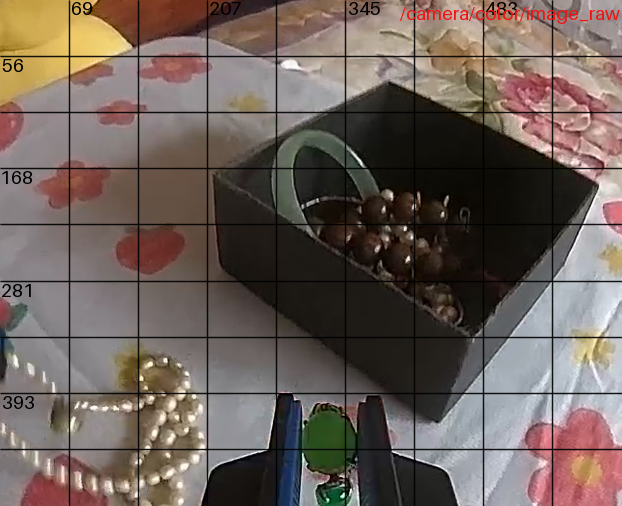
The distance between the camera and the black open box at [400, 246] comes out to 258 millimetres.
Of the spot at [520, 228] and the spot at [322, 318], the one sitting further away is the spot at [520, 228].
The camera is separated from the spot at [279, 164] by 258 millimetres.
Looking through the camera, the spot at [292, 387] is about 238 millimetres away.
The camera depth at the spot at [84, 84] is 419 millimetres.
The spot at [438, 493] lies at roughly 89 millimetres from the camera.
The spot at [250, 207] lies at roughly 237 millimetres from the camera.
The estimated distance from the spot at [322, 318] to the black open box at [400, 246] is 48 millimetres.
